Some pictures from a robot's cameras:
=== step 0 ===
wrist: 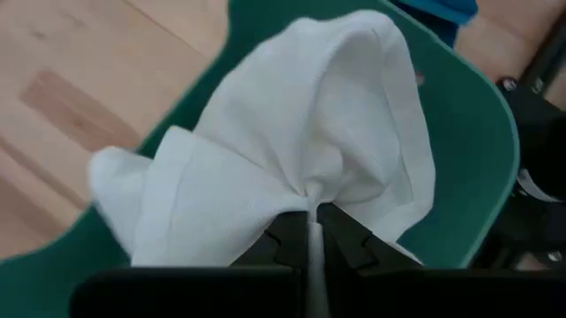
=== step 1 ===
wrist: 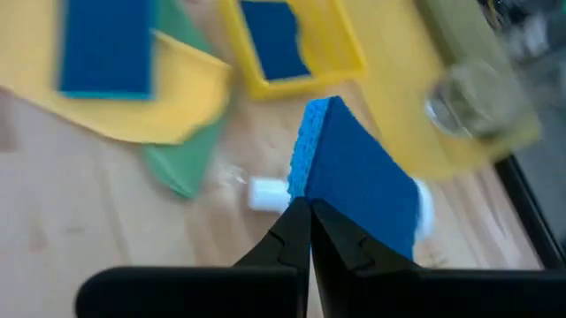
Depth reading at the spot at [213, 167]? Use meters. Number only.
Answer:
0.249
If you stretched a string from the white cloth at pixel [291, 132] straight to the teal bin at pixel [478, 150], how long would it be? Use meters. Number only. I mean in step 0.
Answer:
0.130
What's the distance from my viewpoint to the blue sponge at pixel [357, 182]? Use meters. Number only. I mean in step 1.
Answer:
0.133
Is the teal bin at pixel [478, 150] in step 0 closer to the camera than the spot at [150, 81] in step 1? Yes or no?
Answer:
yes
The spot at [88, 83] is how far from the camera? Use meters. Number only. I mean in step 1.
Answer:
0.212
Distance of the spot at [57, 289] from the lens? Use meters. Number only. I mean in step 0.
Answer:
0.177
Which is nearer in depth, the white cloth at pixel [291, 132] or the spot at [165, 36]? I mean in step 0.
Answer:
white cloth at pixel [291, 132]
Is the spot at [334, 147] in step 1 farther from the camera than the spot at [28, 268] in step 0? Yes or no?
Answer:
no
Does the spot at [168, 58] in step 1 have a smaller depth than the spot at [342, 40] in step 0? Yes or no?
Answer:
no
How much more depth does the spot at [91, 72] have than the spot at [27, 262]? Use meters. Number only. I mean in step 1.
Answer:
0.028
